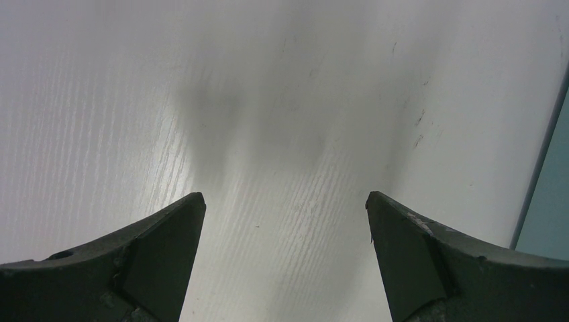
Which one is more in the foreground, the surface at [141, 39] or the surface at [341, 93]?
the surface at [141, 39]
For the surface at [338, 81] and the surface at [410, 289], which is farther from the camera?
the surface at [338, 81]
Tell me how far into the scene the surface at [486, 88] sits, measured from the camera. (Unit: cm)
19.7 cm
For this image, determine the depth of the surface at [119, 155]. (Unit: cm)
17.2 cm
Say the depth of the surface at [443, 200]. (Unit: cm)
21.6 cm
